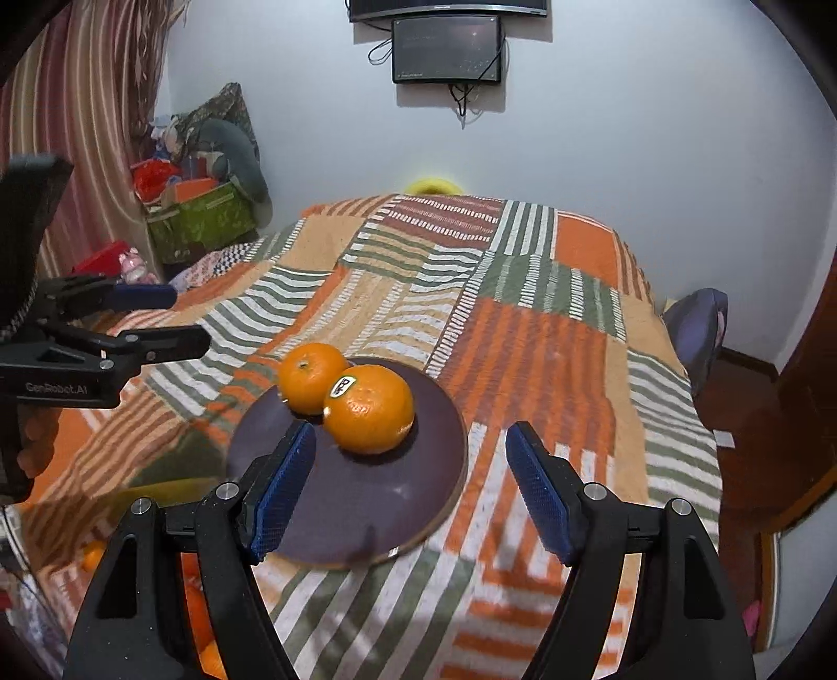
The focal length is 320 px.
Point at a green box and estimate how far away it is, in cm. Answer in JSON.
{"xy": [187, 230], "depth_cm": 113.7}
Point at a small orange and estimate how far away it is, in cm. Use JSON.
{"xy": [367, 414], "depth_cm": 21.4}
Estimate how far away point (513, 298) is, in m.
0.381
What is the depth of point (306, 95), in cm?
104.6
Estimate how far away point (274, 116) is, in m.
1.142
